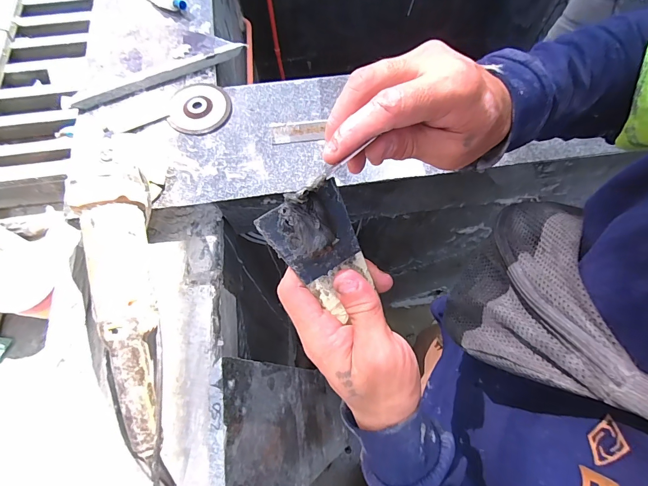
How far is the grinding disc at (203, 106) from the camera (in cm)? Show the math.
Opposite edges: (167, 109), (231, 109)
True size: about 9.9 cm
Size in pixels = 231 - 167 = 64 px
Focal length: about 350 px
Distance = focal length * true size / size in pixels = 350 * 9.9 / 64 = 54.1 cm
